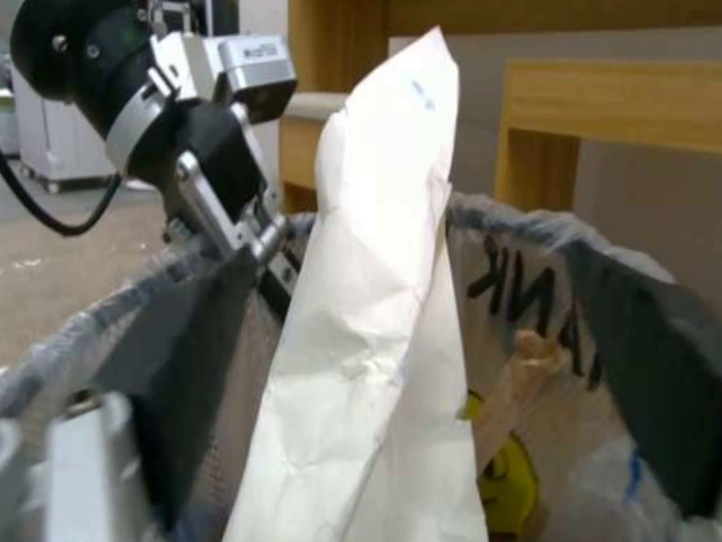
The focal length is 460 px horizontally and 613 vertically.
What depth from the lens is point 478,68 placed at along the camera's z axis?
1.321 m

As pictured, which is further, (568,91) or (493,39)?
(493,39)

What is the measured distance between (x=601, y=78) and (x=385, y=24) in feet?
2.963

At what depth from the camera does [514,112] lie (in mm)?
790

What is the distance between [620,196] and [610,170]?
0.177ft

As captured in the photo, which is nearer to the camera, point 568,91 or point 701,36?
point 568,91

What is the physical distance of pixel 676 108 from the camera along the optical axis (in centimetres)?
62.9

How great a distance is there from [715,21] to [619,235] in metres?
0.387

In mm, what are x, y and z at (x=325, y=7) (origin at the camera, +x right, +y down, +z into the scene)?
(-99, -561, 1297)

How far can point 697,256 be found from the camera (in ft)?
3.318

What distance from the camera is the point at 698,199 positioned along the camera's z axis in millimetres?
991

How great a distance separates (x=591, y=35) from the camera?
3.525ft

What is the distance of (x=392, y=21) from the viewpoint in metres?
1.471

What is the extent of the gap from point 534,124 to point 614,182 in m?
0.462

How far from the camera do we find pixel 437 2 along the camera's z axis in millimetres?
1343

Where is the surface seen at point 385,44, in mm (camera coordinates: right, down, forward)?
(81, -543, 1457)

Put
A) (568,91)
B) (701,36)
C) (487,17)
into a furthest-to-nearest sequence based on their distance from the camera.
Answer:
(487,17)
(701,36)
(568,91)
